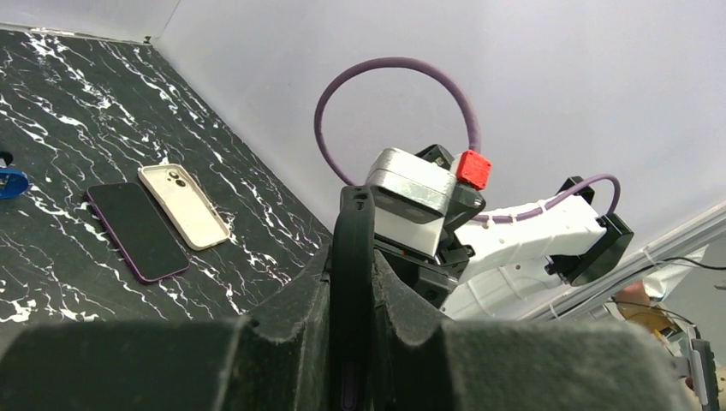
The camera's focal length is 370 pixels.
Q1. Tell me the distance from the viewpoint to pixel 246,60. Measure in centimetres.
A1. ~79.3 centimetres

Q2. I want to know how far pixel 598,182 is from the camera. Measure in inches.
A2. ~26.4 inches

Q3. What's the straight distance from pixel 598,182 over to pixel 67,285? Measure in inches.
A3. ~31.7 inches

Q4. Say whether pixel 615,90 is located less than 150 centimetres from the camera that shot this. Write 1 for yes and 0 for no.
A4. 1

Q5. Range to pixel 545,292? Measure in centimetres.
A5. ~75.3 centimetres

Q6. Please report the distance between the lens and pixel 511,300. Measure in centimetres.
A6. ~49.2 centimetres

